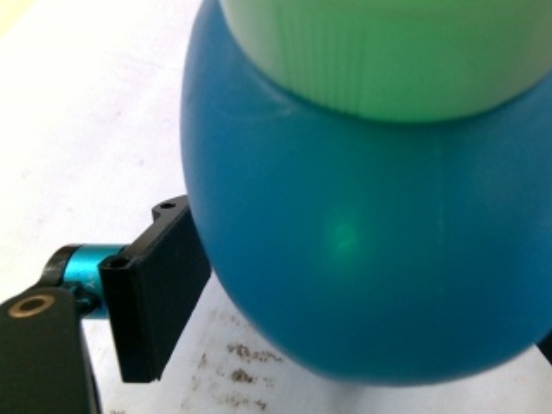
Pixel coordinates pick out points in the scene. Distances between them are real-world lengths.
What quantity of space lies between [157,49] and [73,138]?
0.284 feet

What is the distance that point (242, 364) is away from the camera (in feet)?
0.614

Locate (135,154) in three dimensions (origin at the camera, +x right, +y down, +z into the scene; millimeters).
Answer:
(-87, -33, 245)

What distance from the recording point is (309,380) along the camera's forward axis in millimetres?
180

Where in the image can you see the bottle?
(395, 242)

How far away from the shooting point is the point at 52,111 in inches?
10.50

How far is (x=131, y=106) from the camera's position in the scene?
0.855 feet

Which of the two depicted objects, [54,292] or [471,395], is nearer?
[54,292]

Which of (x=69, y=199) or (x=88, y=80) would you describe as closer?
(x=69, y=199)

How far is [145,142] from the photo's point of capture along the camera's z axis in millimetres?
247

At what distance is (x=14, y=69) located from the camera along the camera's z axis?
0.286m

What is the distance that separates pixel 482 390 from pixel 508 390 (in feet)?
0.040

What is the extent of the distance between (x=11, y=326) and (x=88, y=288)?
0.059 ft

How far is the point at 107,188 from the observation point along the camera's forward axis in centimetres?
23.7

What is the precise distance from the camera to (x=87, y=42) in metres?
0.289

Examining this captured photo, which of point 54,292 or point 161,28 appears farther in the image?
point 161,28

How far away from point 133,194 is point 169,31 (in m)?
0.132

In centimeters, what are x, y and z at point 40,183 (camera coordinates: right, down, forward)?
(-14.4, -1.4, 24.5)
